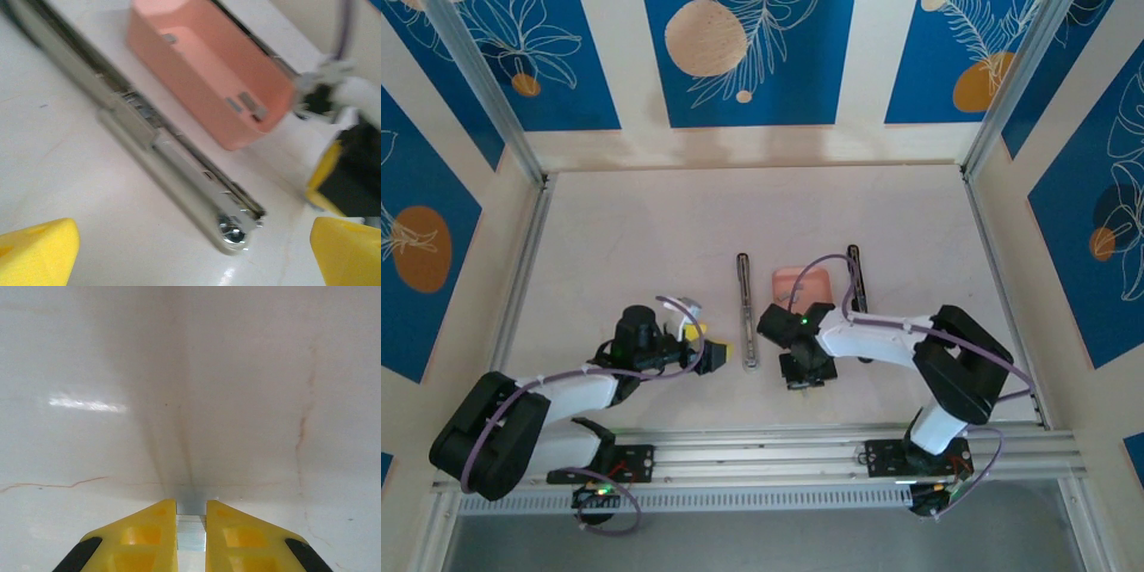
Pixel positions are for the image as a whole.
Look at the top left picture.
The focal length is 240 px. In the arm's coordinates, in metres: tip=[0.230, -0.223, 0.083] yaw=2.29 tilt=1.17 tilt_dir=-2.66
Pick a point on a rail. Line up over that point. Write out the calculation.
Rail: pixel (178, 172)
Spot straight below the gripper: (141, 261)
Gap right in the image ≈ 0.016 m
Gap up in the image ≈ 0.059 m
Image right, in the arm's axes = (cos(yaw), sin(yaw)) = (cos(2.29), sin(2.29)) = (-0.659, 0.752)
Image up, in the arm's axes = (-sin(yaw), cos(yaw)) = (-0.752, -0.659)
Move = gap right × image right + gap up × image up = 0.016 × (-0.659, 0.752) + 0.059 × (-0.752, -0.659) = (-0.055, -0.027) m
Goal = tip + move = (0.230, -0.223) + (-0.055, -0.027) = (0.175, -0.250) m
Distance to move = √((-0.055)² + (-0.027)²) = 0.061 m
Lined up already (within 0.02 m)? 0.061 ≥ 0.02, so no
